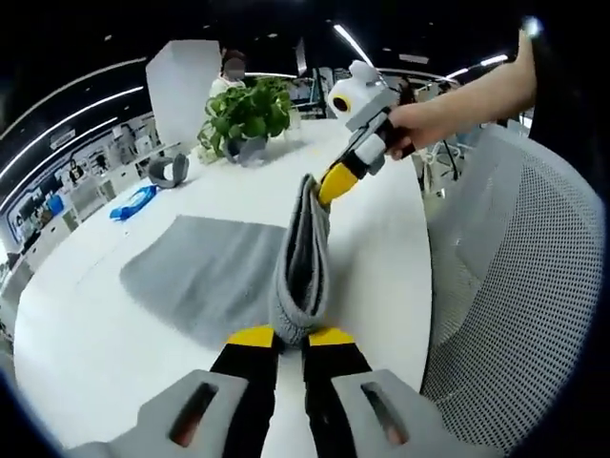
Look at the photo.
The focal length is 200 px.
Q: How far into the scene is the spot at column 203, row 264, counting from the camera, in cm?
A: 25.4 centimetres
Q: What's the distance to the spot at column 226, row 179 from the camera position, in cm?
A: 52.4 centimetres
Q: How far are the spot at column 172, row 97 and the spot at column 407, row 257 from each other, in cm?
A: 354.0 centimetres
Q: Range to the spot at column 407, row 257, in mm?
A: 228 millimetres
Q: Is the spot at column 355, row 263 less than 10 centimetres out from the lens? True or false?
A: false
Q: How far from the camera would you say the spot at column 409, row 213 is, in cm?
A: 30.3 centimetres
